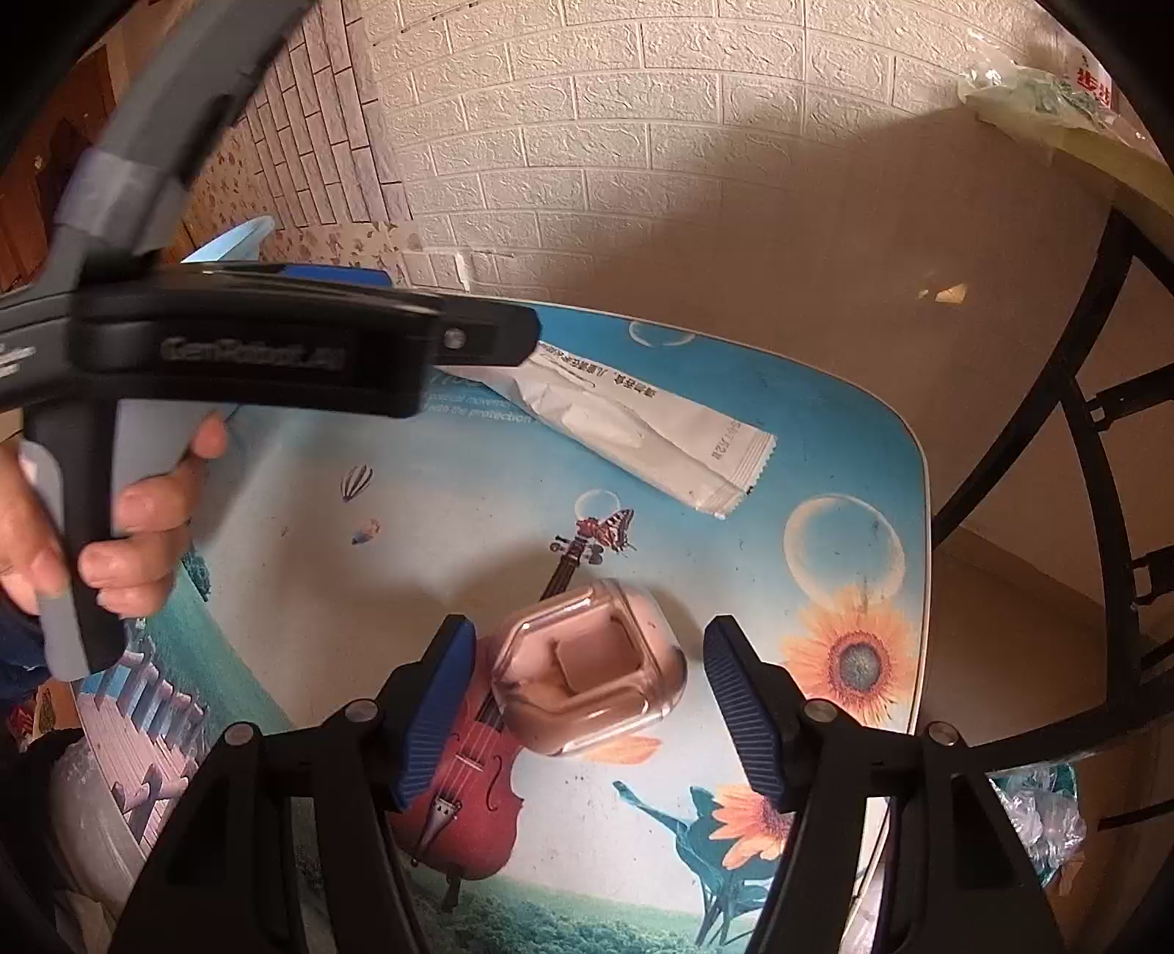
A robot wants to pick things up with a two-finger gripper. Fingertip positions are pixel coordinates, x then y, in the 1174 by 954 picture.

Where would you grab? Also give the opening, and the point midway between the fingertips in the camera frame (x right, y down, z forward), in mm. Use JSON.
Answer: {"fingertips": [[554, 586], [625, 782]], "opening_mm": 61, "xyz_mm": [0, 48, 116]}

